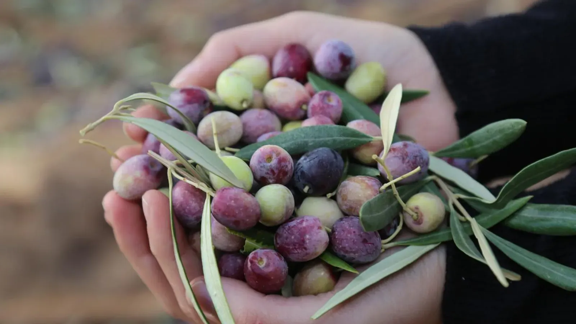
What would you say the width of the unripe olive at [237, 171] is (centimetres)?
1.6
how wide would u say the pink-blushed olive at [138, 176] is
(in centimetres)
1.6
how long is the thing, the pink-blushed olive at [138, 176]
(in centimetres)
2.3
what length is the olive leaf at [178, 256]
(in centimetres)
5.9
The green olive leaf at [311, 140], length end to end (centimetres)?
5.7
